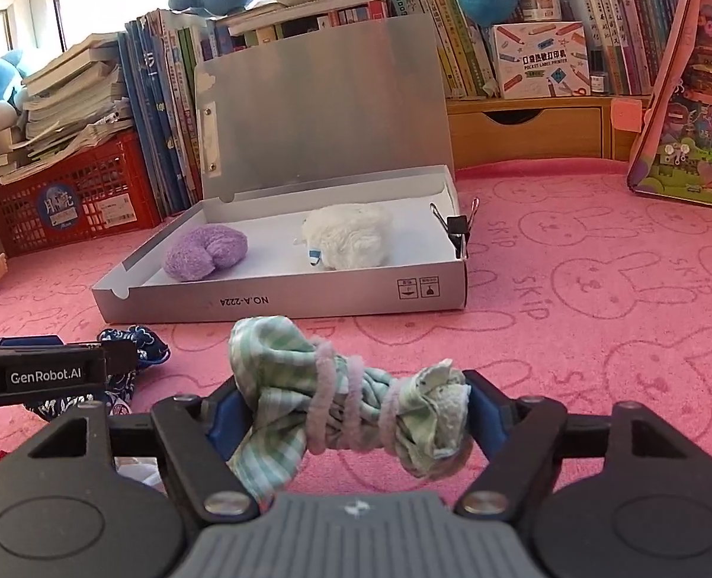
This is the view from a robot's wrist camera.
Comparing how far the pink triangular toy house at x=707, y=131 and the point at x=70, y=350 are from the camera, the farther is the pink triangular toy house at x=707, y=131.
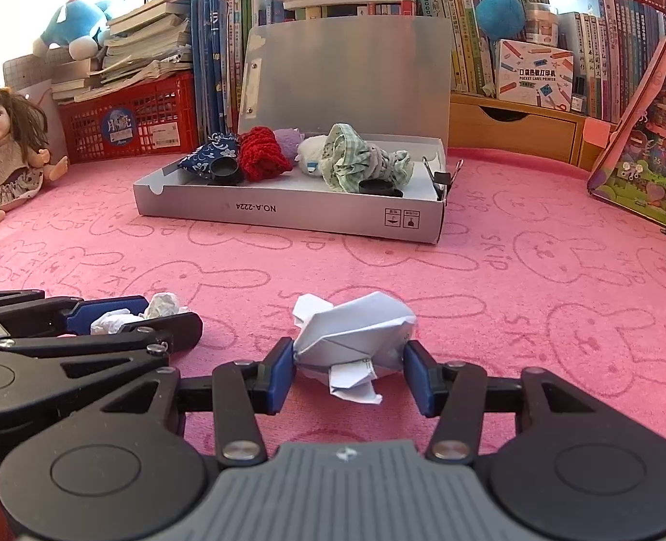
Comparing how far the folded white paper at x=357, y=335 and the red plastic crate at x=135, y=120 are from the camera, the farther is the red plastic crate.
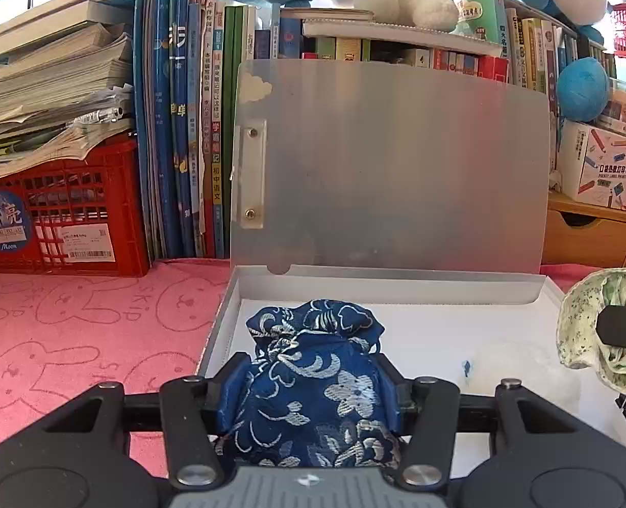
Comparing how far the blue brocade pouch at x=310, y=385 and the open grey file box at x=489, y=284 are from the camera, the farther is the open grey file box.
